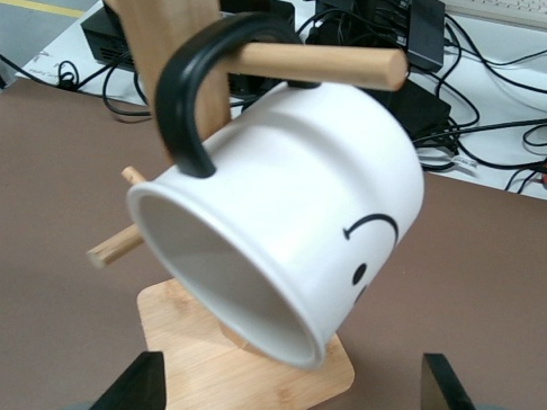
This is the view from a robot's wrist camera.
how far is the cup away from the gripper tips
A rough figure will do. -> around 0.07m
